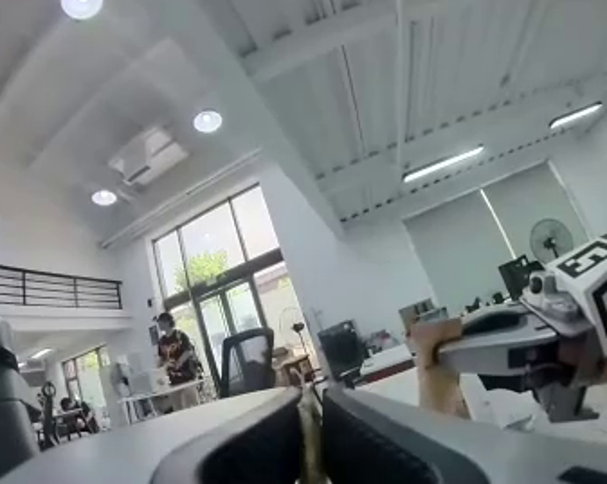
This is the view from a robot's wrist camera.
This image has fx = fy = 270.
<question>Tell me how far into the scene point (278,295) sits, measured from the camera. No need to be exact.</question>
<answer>About 5.3 meters</answer>
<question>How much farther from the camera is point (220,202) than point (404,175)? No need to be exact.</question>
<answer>About 2.5 meters</answer>
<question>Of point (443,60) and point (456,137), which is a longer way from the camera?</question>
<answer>Point (456,137)</answer>
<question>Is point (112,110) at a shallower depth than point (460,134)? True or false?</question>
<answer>False</answer>
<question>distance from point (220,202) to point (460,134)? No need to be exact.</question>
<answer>About 4.8 meters</answer>
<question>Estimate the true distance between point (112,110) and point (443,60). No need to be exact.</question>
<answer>About 5.6 meters</answer>
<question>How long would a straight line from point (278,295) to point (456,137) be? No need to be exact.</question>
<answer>About 4.1 meters</answer>
